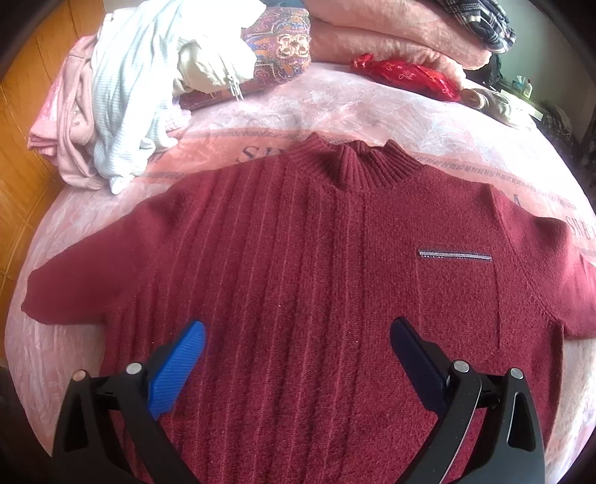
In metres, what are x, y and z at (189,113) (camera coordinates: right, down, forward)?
(-0.241, -0.316, 0.406)

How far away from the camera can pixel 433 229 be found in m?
0.191

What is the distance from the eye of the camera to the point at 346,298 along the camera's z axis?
17.1 cm

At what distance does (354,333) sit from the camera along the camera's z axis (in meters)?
0.157

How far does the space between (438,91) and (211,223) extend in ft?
1.882

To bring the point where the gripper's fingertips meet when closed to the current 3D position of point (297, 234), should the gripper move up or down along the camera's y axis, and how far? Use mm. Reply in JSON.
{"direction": "up", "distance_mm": 52}

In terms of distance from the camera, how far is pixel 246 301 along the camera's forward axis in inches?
6.88

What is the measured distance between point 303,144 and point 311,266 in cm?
16.5

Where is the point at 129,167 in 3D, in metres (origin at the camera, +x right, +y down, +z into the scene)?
(-0.282, -0.145, 0.292)

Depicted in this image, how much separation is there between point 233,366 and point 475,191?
30.0 cm

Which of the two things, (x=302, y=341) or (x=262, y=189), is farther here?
(x=262, y=189)

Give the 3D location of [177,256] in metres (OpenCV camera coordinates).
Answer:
(-0.117, 0.002, 0.204)

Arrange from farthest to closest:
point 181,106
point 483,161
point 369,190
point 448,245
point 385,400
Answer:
point 181,106, point 483,161, point 369,190, point 448,245, point 385,400

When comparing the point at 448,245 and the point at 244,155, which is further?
the point at 244,155

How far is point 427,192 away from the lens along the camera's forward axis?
8.20 inches

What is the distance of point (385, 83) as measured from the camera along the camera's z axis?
1.376 feet

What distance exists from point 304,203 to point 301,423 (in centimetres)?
19.0

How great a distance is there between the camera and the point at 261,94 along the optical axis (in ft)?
1.353

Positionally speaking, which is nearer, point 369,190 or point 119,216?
point 369,190

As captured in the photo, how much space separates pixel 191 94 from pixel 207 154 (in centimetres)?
18.2

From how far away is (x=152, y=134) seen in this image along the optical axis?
0.301 metres

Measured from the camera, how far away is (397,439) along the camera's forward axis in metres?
0.112

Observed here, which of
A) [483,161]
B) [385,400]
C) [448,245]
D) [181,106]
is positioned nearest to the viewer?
[385,400]

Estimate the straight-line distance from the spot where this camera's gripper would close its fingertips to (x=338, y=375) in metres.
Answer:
0.060

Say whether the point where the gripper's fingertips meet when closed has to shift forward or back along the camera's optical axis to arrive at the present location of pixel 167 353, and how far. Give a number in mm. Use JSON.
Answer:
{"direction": "back", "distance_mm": 52}

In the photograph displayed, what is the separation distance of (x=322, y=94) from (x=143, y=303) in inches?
18.78

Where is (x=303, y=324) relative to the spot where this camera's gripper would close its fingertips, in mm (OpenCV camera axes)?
(5, 17, 33)
